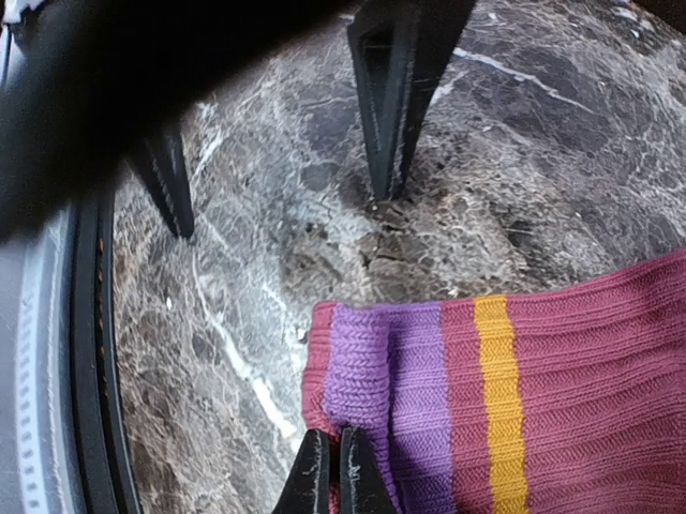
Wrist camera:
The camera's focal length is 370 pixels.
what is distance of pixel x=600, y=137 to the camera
Approx. 0.111 m.

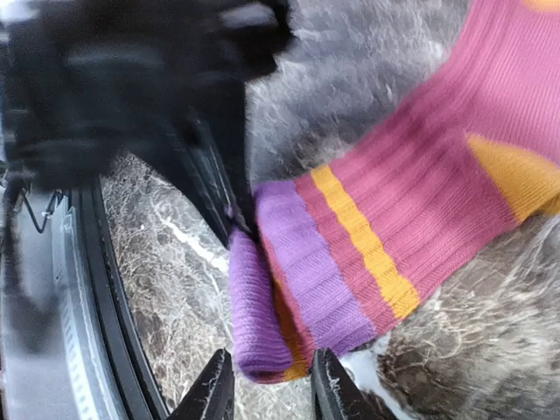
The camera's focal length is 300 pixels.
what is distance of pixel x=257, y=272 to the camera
Approx. 0.123 m.

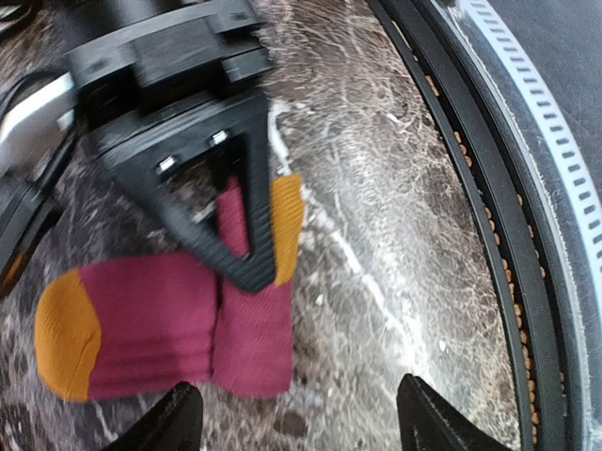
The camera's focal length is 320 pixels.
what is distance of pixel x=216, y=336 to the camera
Approx. 0.140 m.

